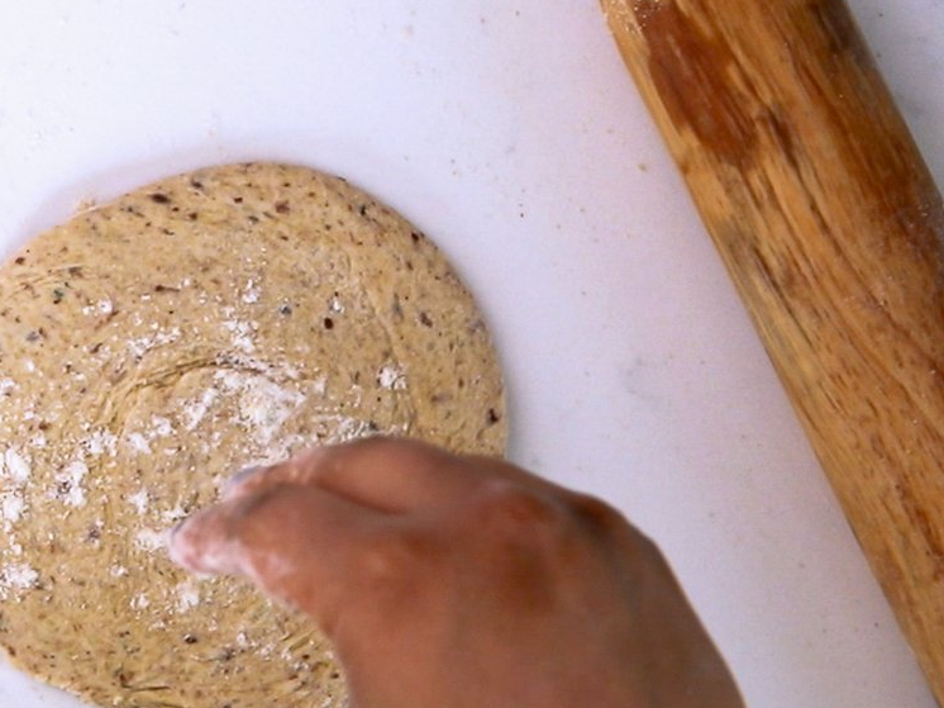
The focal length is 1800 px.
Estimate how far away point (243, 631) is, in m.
0.468
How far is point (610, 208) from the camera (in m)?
0.491
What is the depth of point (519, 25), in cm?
49.1
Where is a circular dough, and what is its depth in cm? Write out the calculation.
Location: (181, 413)
Endpoints: (37, 673), (341, 180)
Apparent size = √((341 − 37)² + (673 − 180)²) = 579 px
True size ≈ 15.0 cm
Distance = focal length × true size ÷ apparent size = 1800 × 15.0 ÷ 579 = 46.6 cm
